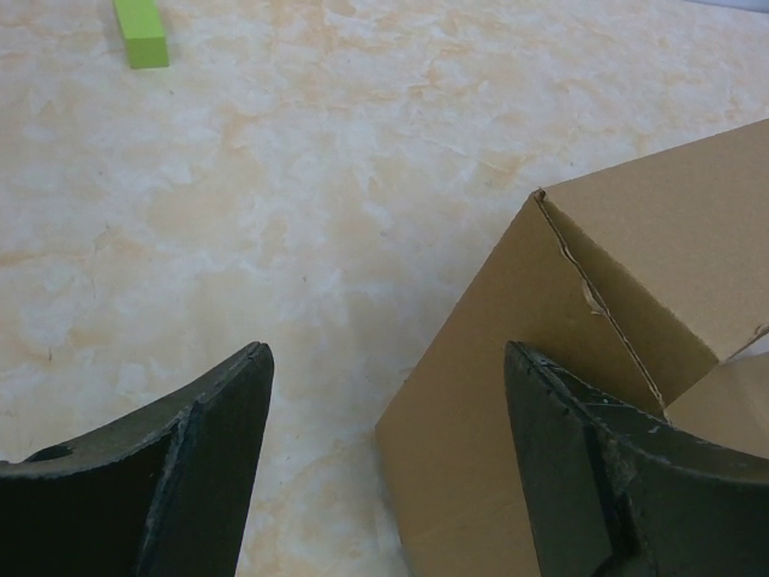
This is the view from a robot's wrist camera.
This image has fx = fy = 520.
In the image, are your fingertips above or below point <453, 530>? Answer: above
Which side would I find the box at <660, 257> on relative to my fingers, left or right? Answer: right
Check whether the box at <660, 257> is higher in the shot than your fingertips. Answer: yes
